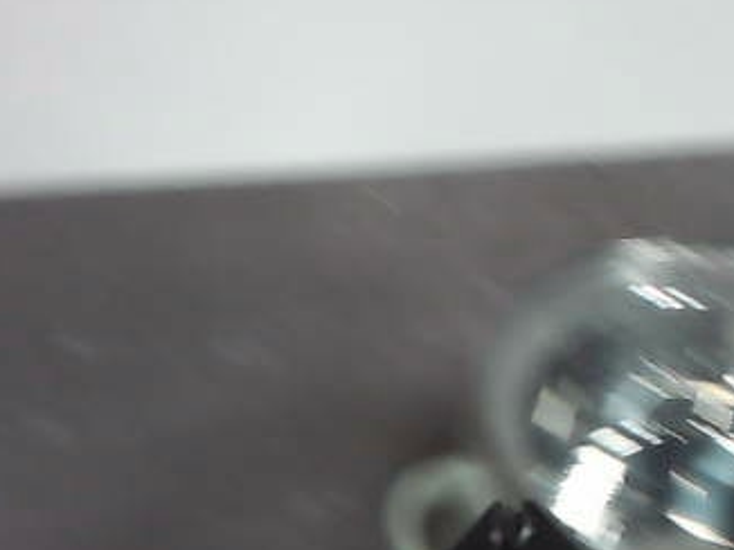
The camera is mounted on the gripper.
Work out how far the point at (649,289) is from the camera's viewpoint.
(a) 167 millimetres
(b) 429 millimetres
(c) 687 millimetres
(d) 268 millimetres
(b) 429 millimetres
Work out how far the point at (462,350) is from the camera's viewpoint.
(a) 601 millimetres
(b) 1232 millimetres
(a) 601 millimetres
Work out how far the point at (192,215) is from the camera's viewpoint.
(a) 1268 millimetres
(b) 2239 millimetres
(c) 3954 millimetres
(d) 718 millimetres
(d) 718 millimetres
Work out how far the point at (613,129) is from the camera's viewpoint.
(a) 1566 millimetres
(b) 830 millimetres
(b) 830 millimetres
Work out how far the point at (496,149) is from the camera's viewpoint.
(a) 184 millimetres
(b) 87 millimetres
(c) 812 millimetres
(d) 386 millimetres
(c) 812 millimetres
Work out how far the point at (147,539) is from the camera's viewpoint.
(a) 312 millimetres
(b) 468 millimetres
(b) 468 millimetres
